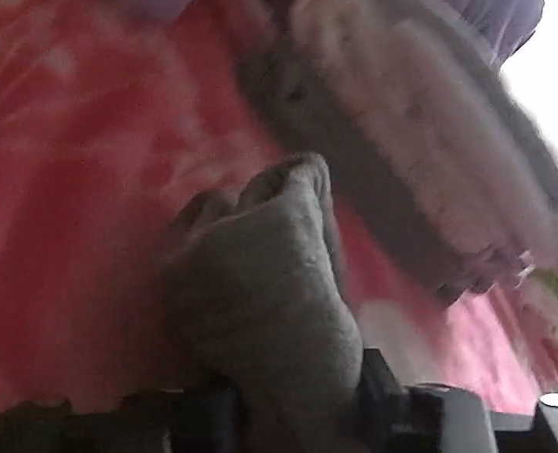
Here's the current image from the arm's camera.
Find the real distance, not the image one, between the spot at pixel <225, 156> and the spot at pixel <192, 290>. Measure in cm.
13.4 cm
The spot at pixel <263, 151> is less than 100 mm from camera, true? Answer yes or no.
no
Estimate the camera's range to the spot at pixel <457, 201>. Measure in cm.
36.6 cm
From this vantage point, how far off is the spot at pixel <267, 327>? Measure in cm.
13.1 cm
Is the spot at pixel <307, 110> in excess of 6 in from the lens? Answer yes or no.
yes
